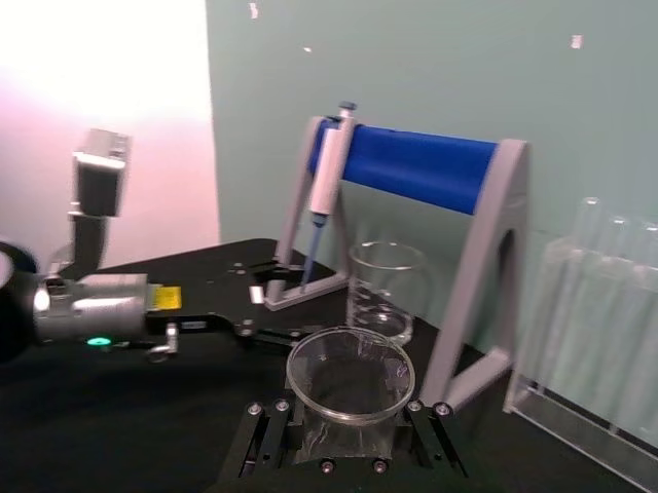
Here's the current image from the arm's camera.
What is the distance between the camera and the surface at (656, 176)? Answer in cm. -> 34.1
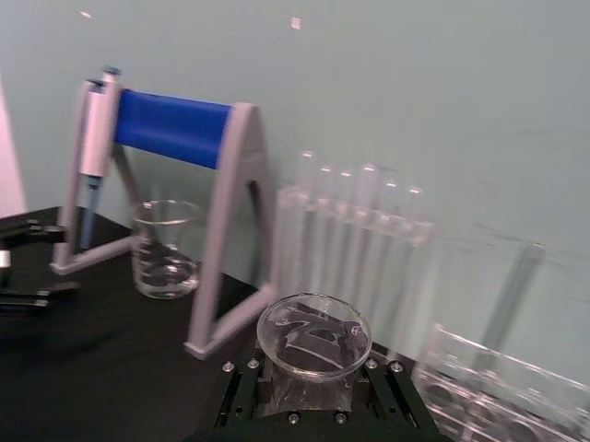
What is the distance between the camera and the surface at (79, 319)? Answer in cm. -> 43.9
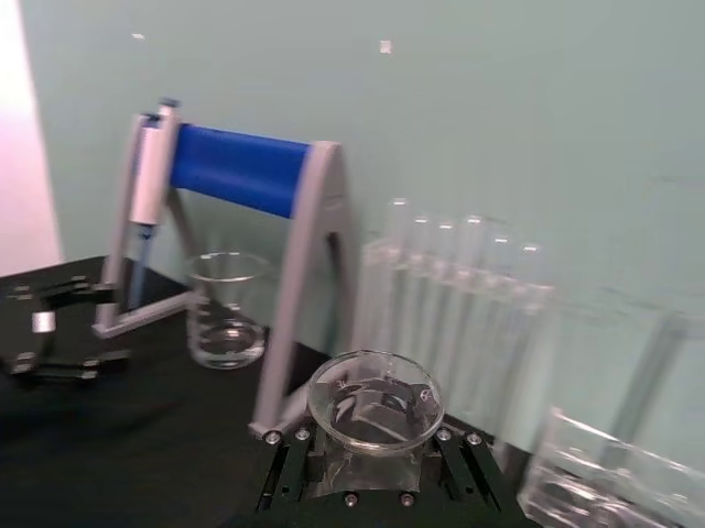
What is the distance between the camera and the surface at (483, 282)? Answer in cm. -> 34.8
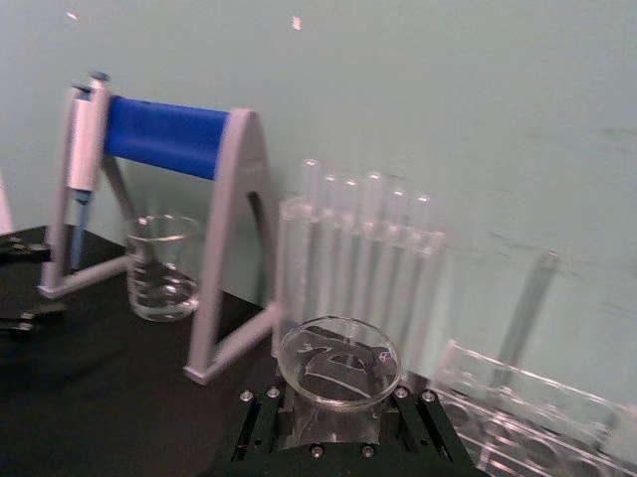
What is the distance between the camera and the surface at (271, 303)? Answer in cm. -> 51.5
